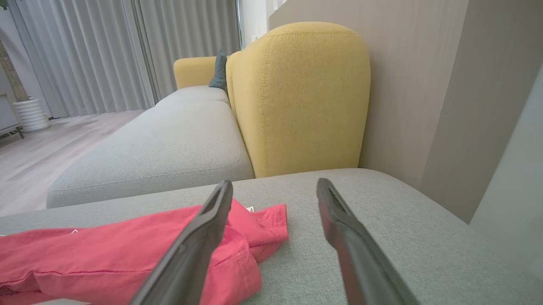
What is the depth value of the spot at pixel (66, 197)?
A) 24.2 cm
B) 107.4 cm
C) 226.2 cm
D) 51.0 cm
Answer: D
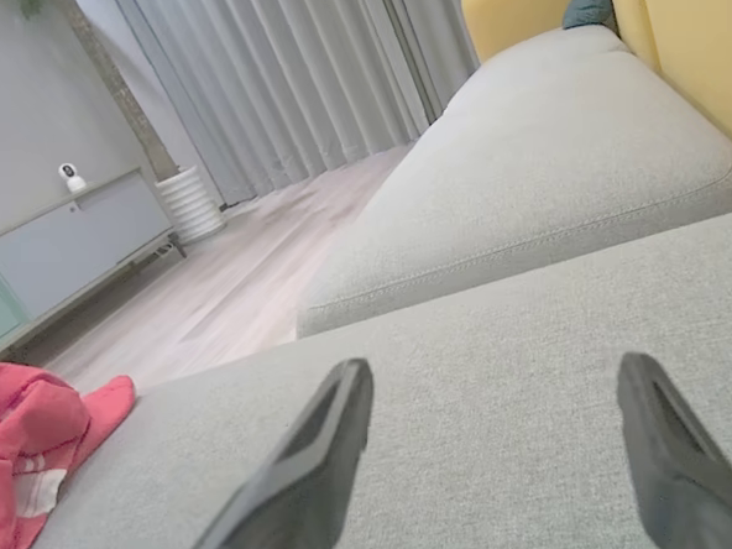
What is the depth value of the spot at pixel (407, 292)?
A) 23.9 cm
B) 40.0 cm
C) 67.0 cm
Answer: C
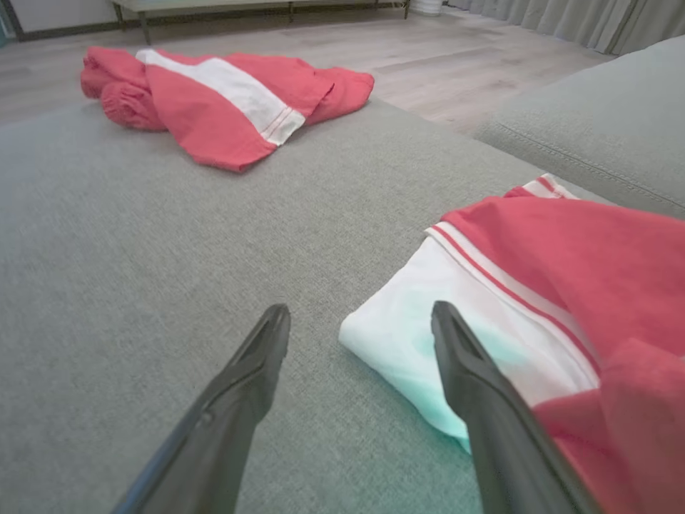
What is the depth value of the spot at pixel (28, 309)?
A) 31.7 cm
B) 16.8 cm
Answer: B
